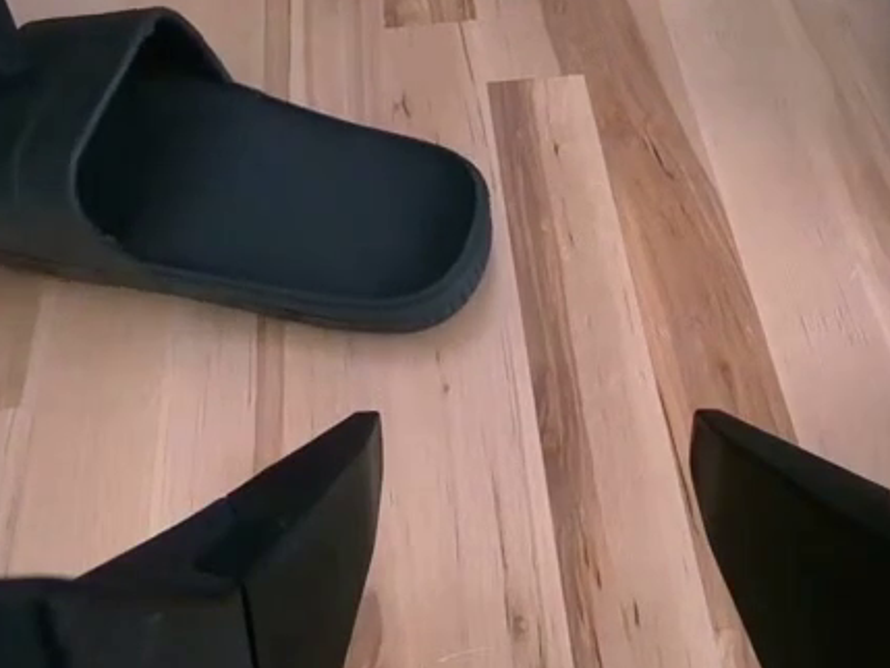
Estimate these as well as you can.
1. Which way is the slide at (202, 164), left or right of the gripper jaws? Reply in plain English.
To center on the slide at (202, 164), the arm must translate left.
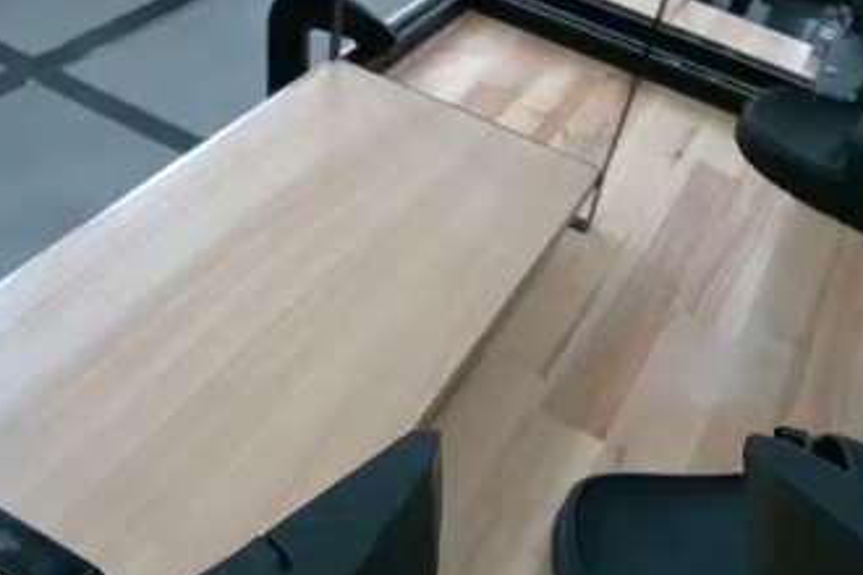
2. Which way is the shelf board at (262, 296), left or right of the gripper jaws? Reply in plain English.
To center on the shelf board at (262, 296), the arm must translate left.
